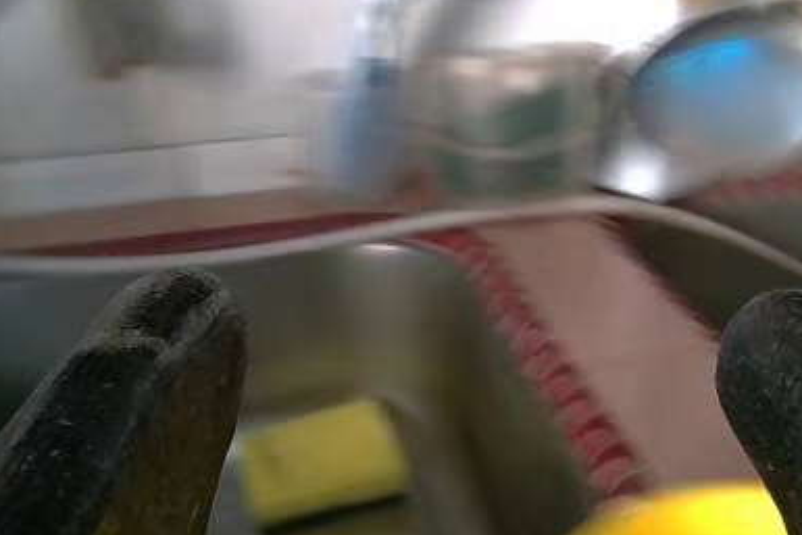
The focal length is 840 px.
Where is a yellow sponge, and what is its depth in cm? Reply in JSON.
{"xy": [321, 454], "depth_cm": 51.7}
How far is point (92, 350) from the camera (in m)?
0.079
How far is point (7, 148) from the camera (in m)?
0.539
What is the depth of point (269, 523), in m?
0.492
